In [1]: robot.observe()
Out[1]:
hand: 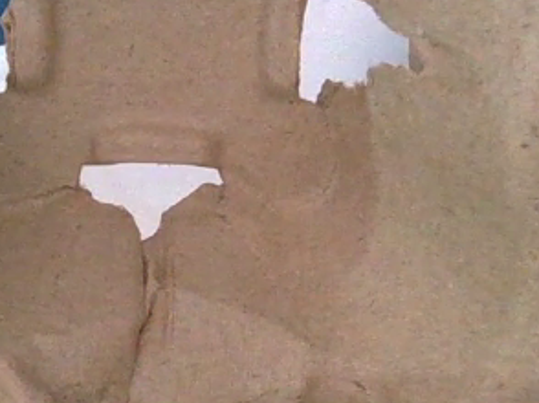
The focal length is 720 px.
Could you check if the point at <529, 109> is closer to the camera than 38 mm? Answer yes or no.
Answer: No.
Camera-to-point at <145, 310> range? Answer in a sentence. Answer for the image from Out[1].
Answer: It's roughly 94 mm from the lens.
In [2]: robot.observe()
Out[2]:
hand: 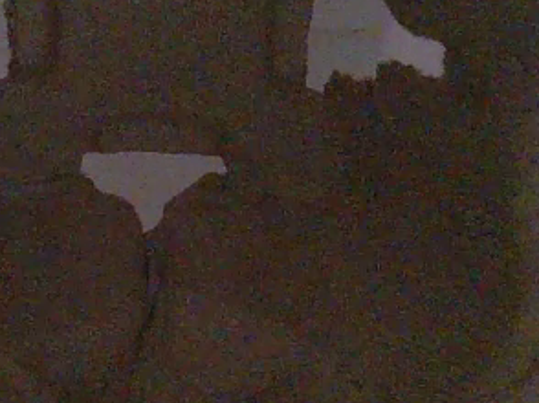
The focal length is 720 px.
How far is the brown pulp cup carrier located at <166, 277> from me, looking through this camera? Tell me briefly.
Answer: Looks like 98 mm.
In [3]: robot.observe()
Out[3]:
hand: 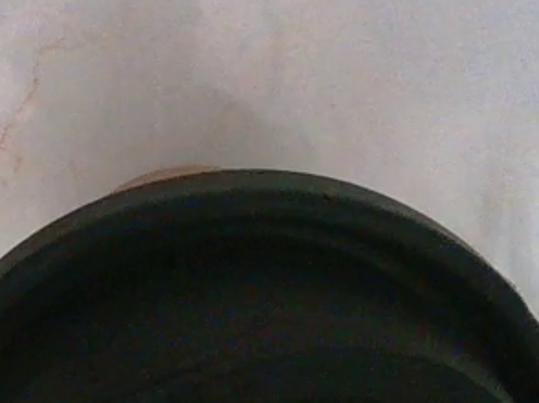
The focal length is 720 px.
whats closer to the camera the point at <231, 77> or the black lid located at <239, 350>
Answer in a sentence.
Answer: I'd say the black lid located at <239, 350>.
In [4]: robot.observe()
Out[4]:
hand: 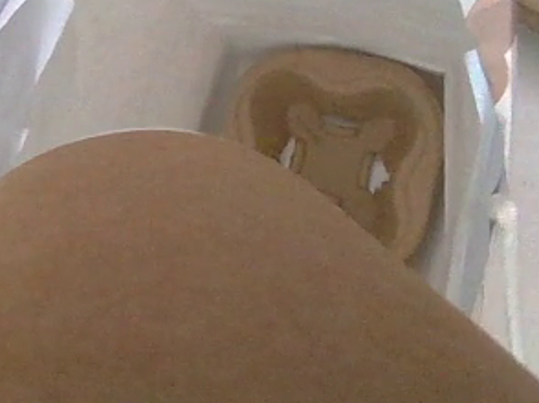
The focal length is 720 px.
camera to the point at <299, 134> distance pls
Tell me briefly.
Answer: 382 mm from the camera.
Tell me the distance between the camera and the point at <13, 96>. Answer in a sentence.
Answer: Its depth is about 188 mm.
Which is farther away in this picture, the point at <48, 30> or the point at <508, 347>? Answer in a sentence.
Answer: That's the point at <508, 347>.
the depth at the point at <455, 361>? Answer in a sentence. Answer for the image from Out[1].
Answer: It's about 89 mm away.
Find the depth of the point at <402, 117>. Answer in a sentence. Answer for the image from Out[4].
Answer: It's about 359 mm away.
